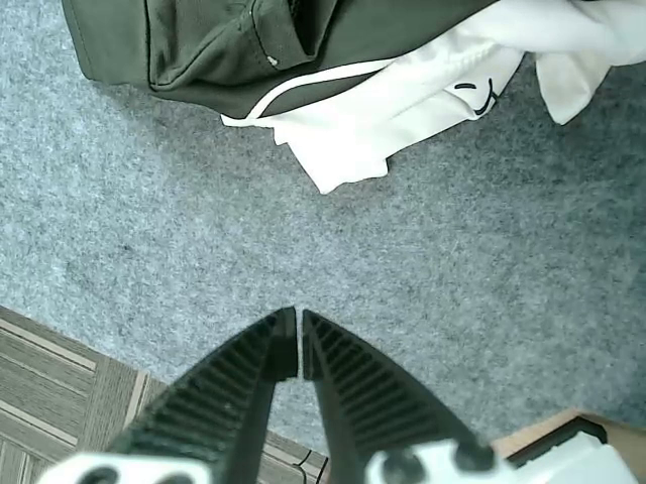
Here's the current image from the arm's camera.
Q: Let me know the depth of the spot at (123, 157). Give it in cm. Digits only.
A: 27.8
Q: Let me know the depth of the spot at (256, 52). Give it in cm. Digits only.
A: 19.5
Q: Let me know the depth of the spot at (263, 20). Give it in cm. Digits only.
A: 18.5
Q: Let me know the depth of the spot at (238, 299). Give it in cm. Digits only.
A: 27.7
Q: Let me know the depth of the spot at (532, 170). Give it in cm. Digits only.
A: 22.8
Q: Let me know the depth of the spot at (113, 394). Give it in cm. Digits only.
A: 115.4
